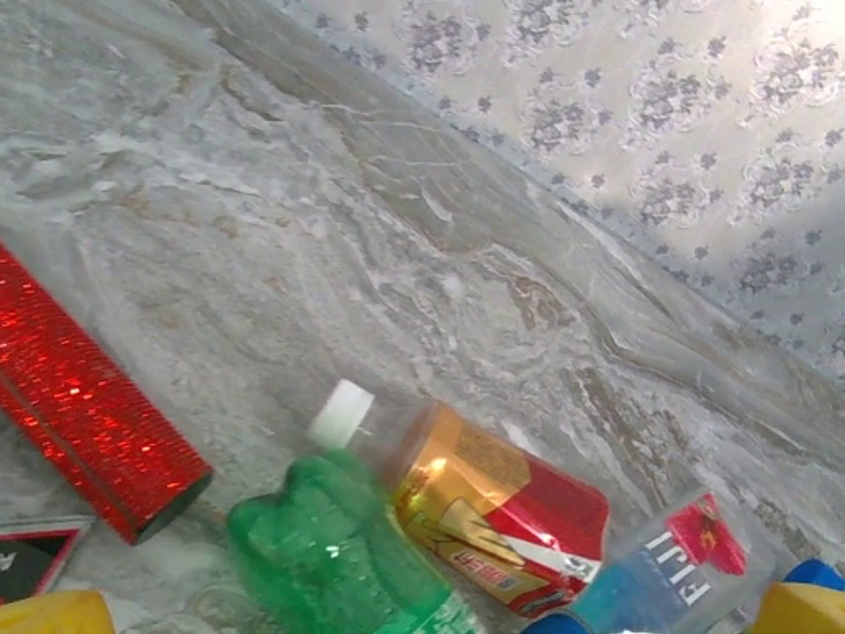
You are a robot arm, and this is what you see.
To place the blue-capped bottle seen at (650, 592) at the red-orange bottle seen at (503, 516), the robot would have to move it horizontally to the left in the image.
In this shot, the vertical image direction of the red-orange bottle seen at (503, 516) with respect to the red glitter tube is down.
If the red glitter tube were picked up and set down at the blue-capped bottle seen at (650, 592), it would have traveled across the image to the right.
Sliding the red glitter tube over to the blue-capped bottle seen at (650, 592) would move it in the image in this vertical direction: down.
